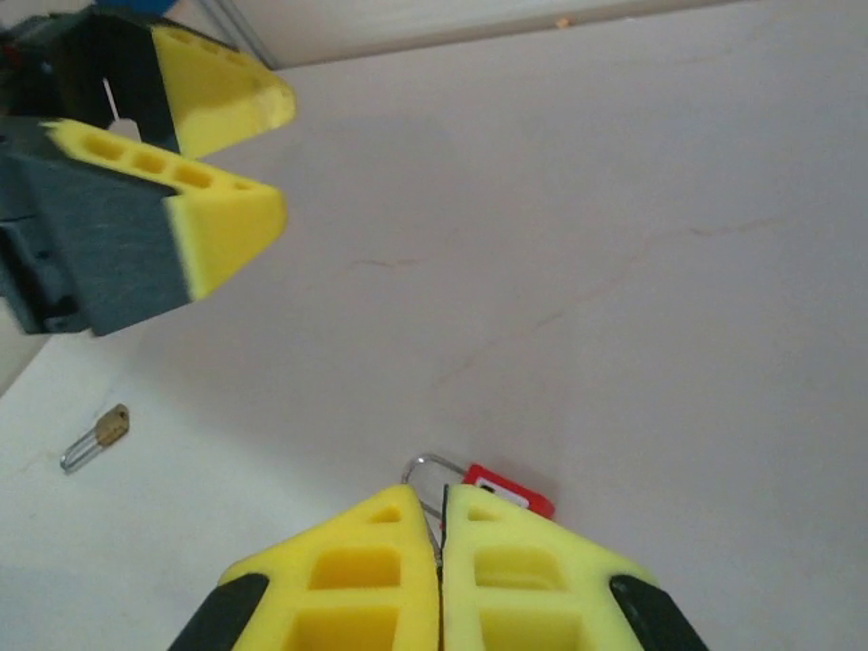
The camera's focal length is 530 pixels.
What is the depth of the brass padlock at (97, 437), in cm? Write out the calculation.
Actual size ≈ 7.7 cm
Opposite edges: (61, 466), (128, 413)
Size in pixels = √((128 - 61)² + (466 - 413)²) = 85 px
Distance from the camera = focal length × actual size / size in pixels = 530 × 7.7 / 85 = 48.0 cm
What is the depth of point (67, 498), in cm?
45.4
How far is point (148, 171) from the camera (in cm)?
15.1
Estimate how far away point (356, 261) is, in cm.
45.0
